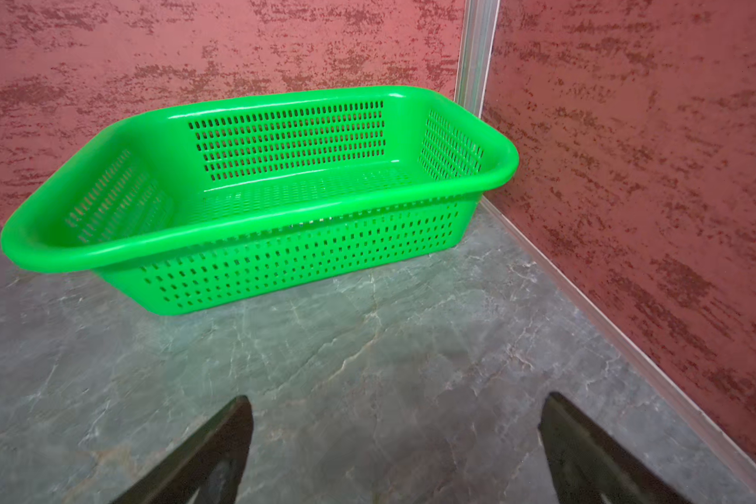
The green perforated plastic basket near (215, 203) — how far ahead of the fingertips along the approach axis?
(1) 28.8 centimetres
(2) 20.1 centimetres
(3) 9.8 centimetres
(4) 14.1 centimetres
1
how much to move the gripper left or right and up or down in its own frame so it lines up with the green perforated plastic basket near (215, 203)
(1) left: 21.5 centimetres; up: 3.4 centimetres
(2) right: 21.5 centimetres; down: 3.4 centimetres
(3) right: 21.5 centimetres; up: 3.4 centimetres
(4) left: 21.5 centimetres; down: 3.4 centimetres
4
